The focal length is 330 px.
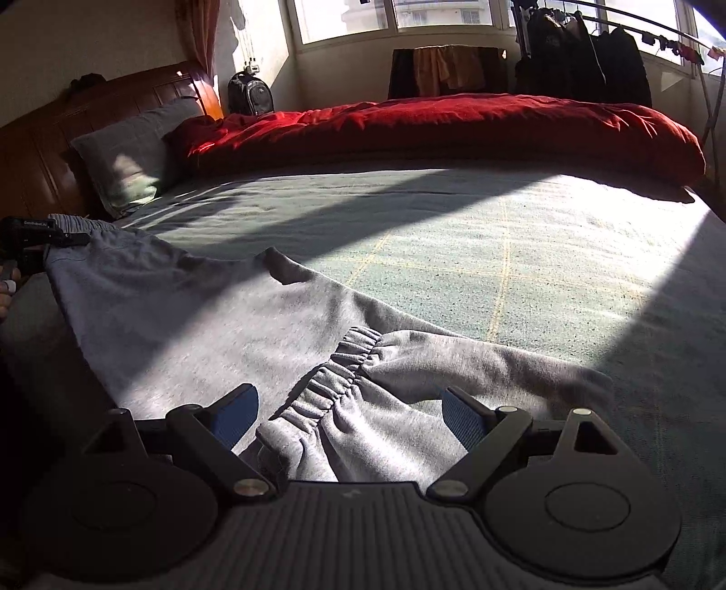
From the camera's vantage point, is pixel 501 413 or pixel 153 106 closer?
pixel 501 413

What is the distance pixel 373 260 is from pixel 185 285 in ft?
0.825

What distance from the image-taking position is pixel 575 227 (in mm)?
389

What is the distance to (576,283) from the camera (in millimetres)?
298

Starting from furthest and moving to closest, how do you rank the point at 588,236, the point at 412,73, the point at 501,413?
the point at 412,73 > the point at 588,236 > the point at 501,413

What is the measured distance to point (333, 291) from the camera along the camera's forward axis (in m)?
0.336

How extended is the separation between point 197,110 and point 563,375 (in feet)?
5.186

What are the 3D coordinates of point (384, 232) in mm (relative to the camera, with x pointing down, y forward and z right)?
(-110, 450, 45)

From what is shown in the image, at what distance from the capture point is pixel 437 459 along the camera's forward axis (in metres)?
0.184

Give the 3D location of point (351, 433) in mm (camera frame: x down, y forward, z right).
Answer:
(72, 195, 0)

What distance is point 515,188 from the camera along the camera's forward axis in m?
0.523

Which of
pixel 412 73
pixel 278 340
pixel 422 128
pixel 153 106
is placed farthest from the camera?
pixel 412 73

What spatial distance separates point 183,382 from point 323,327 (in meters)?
0.138

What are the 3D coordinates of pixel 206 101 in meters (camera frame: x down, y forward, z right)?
(-1.032, 1.309, -0.705)

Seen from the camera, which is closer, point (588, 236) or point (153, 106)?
point (588, 236)

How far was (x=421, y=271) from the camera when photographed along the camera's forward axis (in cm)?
35.9

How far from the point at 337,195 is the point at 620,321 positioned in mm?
516

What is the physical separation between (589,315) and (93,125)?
1485 mm

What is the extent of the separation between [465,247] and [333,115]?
934 millimetres

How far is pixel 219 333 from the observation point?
12.82 inches

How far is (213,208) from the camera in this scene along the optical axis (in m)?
0.708

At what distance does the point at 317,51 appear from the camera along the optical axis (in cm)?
197.5
